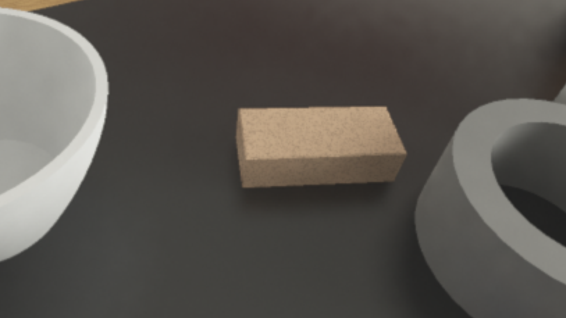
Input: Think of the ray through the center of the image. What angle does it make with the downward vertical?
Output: 42 degrees
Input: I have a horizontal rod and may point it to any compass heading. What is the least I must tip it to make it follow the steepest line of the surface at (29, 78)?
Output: 67 degrees
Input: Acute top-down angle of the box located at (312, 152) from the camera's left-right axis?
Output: 9 degrees
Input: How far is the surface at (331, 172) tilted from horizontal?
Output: 90 degrees
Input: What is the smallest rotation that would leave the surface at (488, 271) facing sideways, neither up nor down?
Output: 0 degrees
